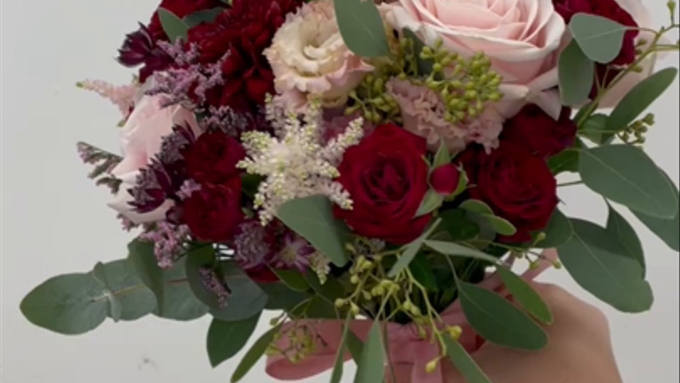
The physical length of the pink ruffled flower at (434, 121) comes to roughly 54 mm.
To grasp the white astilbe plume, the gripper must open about 57 mm.
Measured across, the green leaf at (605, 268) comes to 26 mm.
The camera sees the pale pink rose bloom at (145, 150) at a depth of 650 mm.
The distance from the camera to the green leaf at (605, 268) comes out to 640 mm.
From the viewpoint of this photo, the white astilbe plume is 594 mm away.
